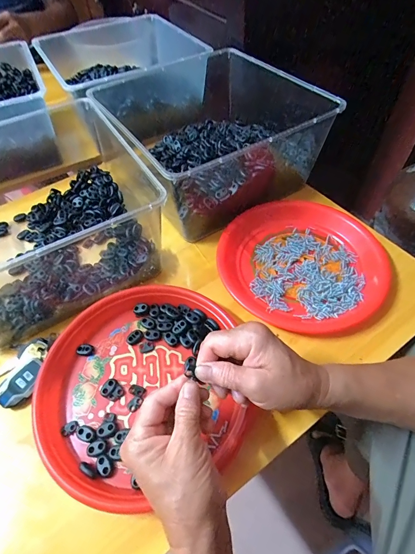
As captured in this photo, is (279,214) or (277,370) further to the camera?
(279,214)

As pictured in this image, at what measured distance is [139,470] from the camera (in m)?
0.231

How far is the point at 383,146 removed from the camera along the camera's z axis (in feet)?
3.286

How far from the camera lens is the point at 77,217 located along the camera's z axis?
0.524 metres

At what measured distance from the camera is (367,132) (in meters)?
0.946

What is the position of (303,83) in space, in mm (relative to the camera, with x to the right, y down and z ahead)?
(155, -313, 505)

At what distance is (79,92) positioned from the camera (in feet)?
1.802

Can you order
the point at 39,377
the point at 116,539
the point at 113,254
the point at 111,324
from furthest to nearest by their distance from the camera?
the point at 113,254 > the point at 111,324 > the point at 39,377 > the point at 116,539

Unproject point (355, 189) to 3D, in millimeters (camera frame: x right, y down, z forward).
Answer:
(562, -332, 1187)

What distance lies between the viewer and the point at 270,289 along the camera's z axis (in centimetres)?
43.4

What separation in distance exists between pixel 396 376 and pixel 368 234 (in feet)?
0.833

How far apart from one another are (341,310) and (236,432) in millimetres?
205

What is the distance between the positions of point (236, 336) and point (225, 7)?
2.173 feet

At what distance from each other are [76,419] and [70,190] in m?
0.390

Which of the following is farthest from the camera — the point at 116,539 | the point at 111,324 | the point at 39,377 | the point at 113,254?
the point at 113,254

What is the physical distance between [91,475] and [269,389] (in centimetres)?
20.4

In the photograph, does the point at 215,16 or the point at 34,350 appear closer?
the point at 34,350

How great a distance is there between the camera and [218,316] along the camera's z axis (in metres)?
0.399

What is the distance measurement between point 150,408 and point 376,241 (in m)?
0.402

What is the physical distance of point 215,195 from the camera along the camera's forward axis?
46.0 cm

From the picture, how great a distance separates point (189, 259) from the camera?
48.3 centimetres

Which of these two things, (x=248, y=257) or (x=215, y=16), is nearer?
(x=248, y=257)

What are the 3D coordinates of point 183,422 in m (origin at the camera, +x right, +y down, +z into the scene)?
(-0.019, 0.115, 0.246)
